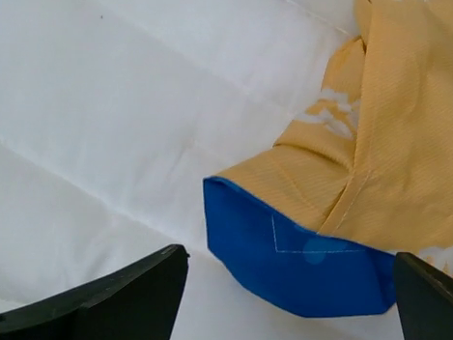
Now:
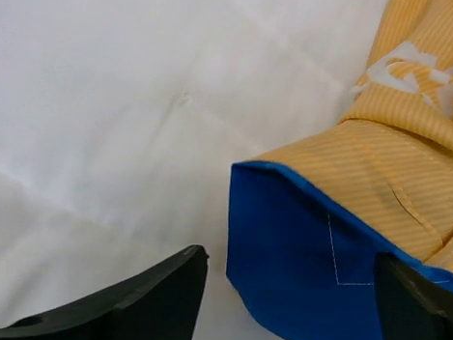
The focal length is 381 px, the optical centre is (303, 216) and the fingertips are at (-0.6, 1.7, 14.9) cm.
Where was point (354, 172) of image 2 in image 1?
[268, 179]
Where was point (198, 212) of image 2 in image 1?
[200, 215]
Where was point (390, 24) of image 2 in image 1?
[328, 75]
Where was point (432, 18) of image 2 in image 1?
[348, 67]
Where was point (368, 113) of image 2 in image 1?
[286, 140]
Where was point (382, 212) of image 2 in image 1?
[285, 201]
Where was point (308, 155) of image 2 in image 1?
[242, 171]
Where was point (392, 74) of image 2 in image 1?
[307, 112]
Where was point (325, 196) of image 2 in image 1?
[250, 195]
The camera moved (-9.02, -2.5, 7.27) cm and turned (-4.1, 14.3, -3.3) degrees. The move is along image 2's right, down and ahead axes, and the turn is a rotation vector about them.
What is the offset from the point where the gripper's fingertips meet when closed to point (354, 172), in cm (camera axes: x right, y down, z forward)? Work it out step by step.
Same point in image 1: (268, 179)
Lens distortion: small
With the camera's turn undone = (268, 179) rotated by (4.1, -14.3, 3.3) degrees = (170, 143)
Shift in x = 170 - 354 = -184 px
Pixels from centre = 170 - 303 = -133 px
Depth = (focal length * move right - pixels from centre * move ahead) / shift = (381 * (-9.02) - (-133) * 7.27) / (-184) = (-3436.62 - (-966.91)) / (-184) = -2469.71 / (-184) = 13.4 cm
Right of the camera = (x - centre x) * depth / focal length = (354 - 303) * 13.4 / 381 = 1.8 cm
Down from the camera = (y - centre y) * depth / focal length = (172 - 216) * 13.4 / 381 = -1.5 cm
Offset = (right, down, depth) - fingertips = (1.8, -1.5, 13.4) - (-0.6, 1.7, 14.9) = (2.4, -3.2, -1.5) cm
Between the fingers? no
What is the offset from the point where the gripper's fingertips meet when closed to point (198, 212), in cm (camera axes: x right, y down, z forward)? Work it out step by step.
Same point in image 1: (200, 215)
Lens distortion: small
With the camera's turn undone = (200, 215) rotated by (4.1, -14.3, 3.3) degrees = (89, 176)
Shift in x = 89 - 198 = -109 px
Pixels from centre = 89 - 303 = -214 px
Depth = (focal length * move right - pixels from centre * move ahead) / shift = (381 * (-9.02) - (-214) * 7.27) / (-109) = (-3436.62 - (-1555.78)) / (-109) = -1880.84 / (-109) = 17.3 cm
Right of the camera = (x - centre x) * depth / focal length = (198 - 303) * 17.3 / 381 = -4.8 cm
Down from the camera = (y - centre y) * depth / focal length = (212 - 216) * 17.3 / 381 = -0.2 cm
Offset = (right, down, depth) - fingertips = (-4.8, -0.2, 17.3) - (-0.6, 1.7, 14.9) = (-4.2, -1.9, 2.4) cm
Between the fingers? no
